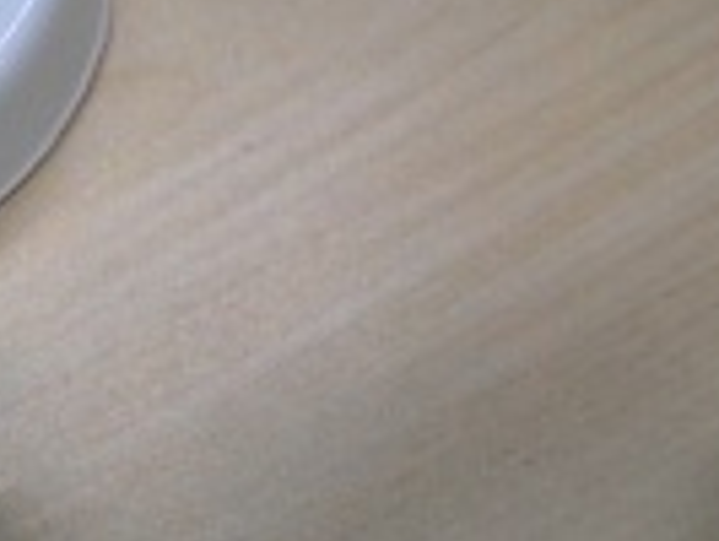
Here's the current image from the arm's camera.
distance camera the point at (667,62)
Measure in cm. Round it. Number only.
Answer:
13
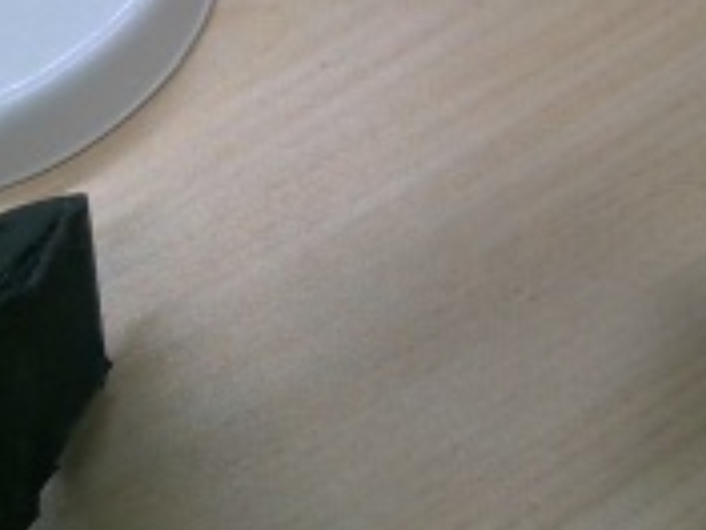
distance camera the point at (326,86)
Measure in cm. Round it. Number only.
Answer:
12
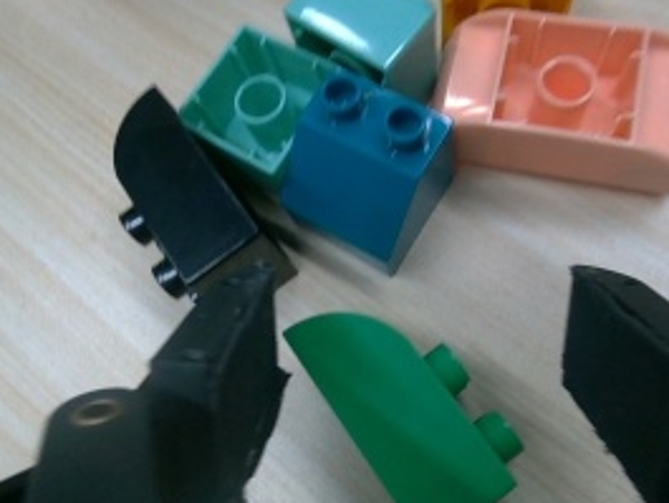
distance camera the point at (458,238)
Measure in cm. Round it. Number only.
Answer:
14
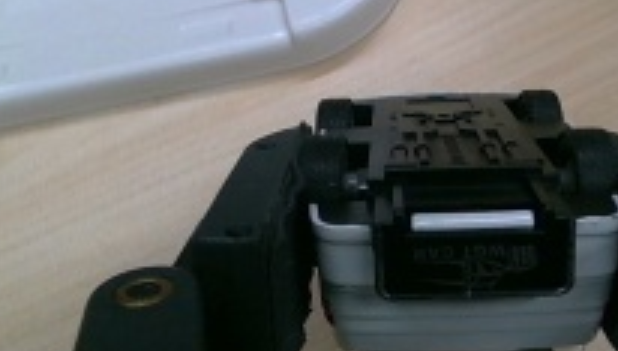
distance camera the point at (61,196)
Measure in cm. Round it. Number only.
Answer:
16
